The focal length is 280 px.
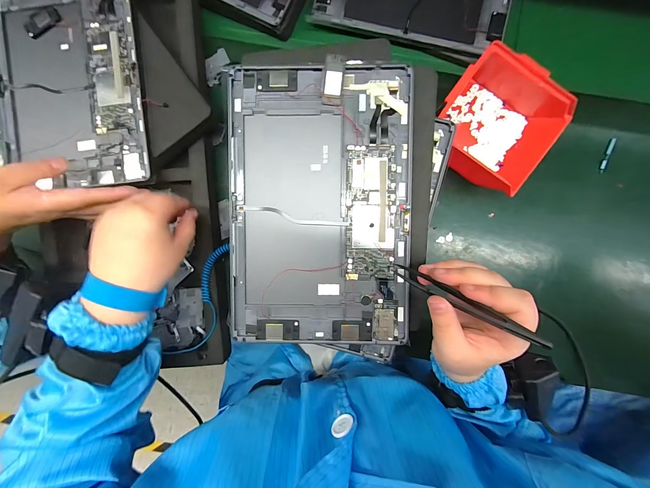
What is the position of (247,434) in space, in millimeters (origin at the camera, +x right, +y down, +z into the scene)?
(-65, 161, 233)

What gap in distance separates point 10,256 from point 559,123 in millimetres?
651

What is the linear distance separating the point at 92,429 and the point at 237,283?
0.168 meters

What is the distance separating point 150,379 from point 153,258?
0.127m

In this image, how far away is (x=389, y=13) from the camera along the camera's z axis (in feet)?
1.211

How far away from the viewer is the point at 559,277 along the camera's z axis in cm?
37.8

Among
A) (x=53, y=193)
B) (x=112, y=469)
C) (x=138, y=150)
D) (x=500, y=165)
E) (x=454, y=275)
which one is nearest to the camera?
(x=454, y=275)

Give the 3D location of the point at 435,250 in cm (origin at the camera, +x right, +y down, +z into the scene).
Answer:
(15.1, 0.9, 37.8)

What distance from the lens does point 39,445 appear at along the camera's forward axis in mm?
222

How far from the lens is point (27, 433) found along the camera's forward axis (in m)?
0.226

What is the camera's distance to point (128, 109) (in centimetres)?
31.3

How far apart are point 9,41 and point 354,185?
1.418ft

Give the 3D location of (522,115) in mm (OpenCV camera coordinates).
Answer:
(260, -170, 364)

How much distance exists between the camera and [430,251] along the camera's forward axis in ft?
1.248

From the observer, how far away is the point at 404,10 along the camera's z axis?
14.51 inches

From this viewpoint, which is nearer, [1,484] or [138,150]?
[1,484]

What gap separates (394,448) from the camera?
0.750 feet

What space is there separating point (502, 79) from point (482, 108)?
41 mm

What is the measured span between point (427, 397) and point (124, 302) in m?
0.298

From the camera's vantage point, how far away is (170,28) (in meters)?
0.350

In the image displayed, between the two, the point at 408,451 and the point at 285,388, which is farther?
the point at 285,388

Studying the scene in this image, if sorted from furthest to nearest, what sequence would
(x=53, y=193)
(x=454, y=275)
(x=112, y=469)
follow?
1. (x=53, y=193)
2. (x=112, y=469)
3. (x=454, y=275)

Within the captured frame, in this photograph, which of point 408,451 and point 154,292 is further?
point 154,292
